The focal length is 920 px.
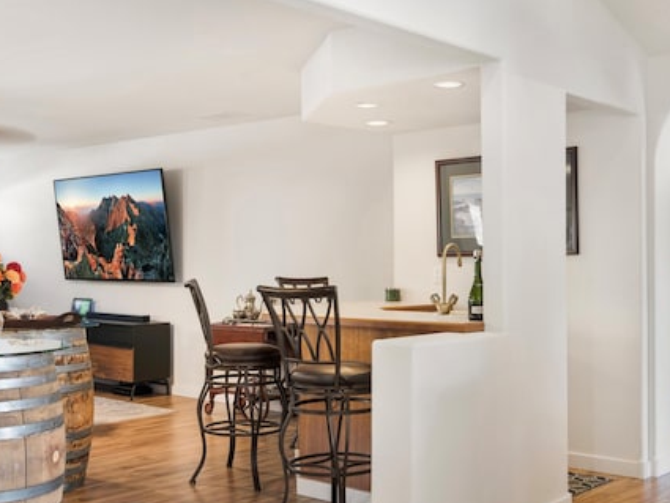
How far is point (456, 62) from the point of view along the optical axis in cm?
423

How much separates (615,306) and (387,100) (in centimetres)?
179

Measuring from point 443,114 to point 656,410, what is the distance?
213cm

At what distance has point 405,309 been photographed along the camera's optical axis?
207 inches

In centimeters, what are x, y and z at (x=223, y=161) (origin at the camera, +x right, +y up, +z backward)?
(-98, 79, -813)

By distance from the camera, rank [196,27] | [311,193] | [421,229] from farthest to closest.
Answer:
1. [311,193]
2. [421,229]
3. [196,27]

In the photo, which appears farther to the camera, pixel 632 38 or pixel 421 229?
pixel 421 229

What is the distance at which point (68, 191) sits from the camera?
955 centimetres

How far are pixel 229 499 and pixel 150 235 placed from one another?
4.41m

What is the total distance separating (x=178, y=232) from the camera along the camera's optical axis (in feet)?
28.1

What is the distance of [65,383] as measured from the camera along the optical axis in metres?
4.81

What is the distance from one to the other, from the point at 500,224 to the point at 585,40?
1.34m

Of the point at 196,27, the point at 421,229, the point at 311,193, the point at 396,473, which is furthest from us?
the point at 311,193

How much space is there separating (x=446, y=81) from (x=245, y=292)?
3848 millimetres

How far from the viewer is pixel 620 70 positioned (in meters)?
5.10

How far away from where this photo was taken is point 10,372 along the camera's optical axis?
358 cm

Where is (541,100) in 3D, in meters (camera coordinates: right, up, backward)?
(0.99, 0.72, -4.38)

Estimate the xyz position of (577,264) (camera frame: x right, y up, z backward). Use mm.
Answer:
(1443, -75, -5446)

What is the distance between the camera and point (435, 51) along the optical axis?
13.7 feet

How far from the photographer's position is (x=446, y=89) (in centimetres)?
472

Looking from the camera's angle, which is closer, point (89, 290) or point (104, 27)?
point (104, 27)

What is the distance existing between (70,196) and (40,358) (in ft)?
20.1

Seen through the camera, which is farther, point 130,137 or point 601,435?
point 130,137
